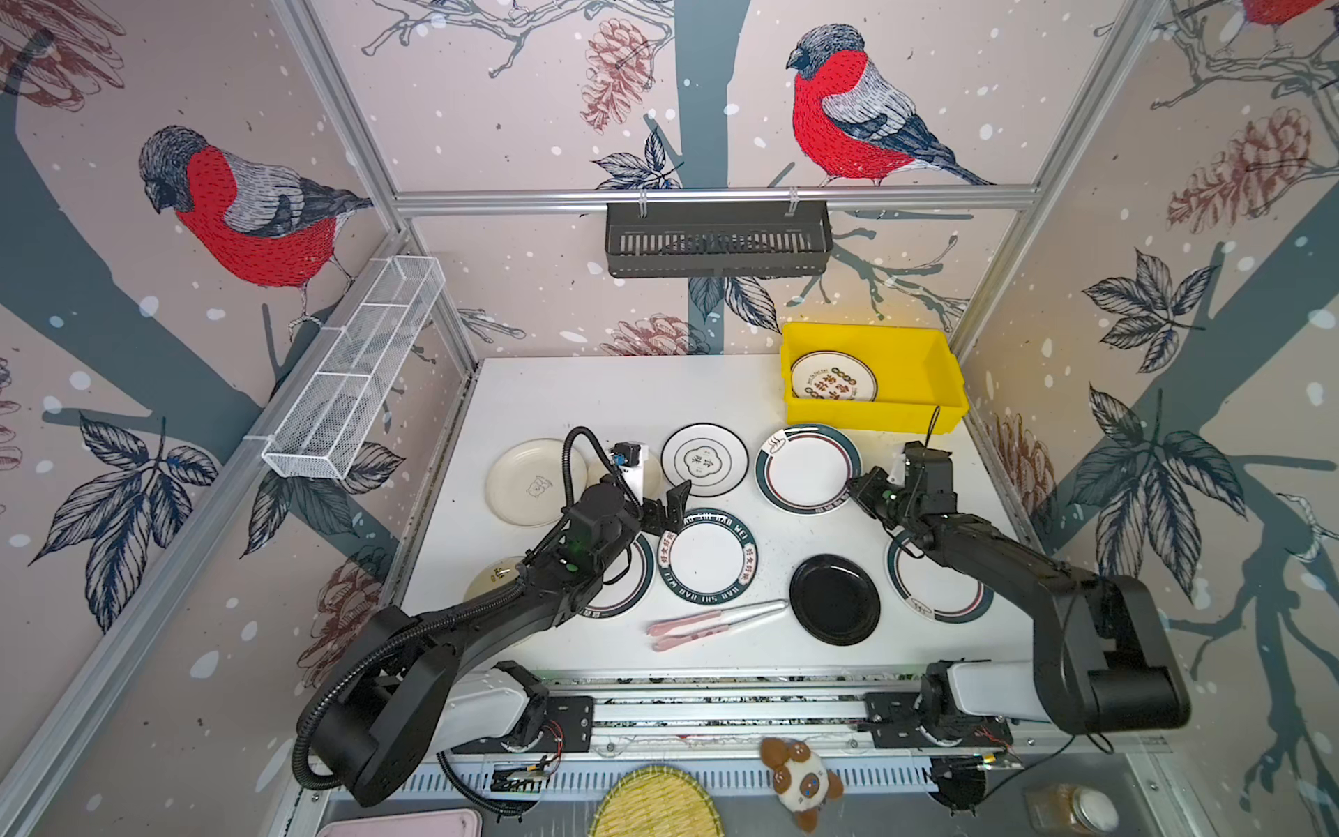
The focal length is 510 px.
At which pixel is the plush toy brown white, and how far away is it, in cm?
(800, 780), 67.1 cm
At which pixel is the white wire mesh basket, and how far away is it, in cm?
(356, 357), 82.2 cm
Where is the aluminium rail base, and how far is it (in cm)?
(717, 725), 75.4 cm
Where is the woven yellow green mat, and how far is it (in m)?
(649, 793), 0.681 m
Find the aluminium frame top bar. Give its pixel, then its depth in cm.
(602, 206), 94.4 cm
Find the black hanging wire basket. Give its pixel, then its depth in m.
(644, 245), 0.967 m
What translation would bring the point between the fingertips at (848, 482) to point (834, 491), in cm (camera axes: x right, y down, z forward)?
-2.2, 1.9, 1.3
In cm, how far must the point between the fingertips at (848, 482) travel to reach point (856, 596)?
19.6
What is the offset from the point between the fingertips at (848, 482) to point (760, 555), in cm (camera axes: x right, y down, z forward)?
-16.6, 12.7, -2.7
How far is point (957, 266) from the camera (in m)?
1.098
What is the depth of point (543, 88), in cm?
85.2
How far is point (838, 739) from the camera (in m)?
0.735
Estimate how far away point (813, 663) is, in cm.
81.1
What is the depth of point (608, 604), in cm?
85.4
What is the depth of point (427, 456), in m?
1.122
